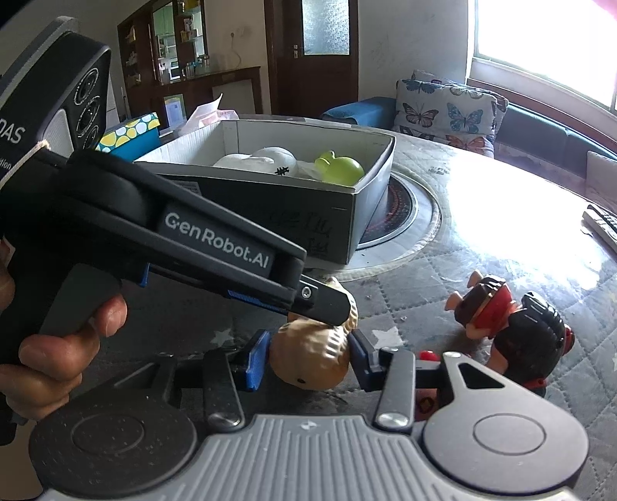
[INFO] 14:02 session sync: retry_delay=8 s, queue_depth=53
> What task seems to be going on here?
Someone seems to be using a hand-held gripper to pick up small toys, perhaps to put them in a box.
> Please report the distance between the lens and the table at (409,220). I need it in millimeters.
306 millimetres
> From where this photo was taken, how far away is the box at (293,216)? I need it in millimeters.
236 millimetres
> i need the depth for the surface at (139,147)
I need it in millimeters.
454 millimetres
> Identify whichever of the surface at (146,379) and the surface at (514,370) lies farther from the camera.
the surface at (514,370)
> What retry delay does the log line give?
The log line gives a retry delay of 8 s.
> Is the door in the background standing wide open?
No, the door is closed.
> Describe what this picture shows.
A hand-held black gripper labelled GenRobot.AI is around a small gold-coloured figure on a grey-covered table, with other small figures and an open box of toys nearby and a blue sofa by a bright window behind.
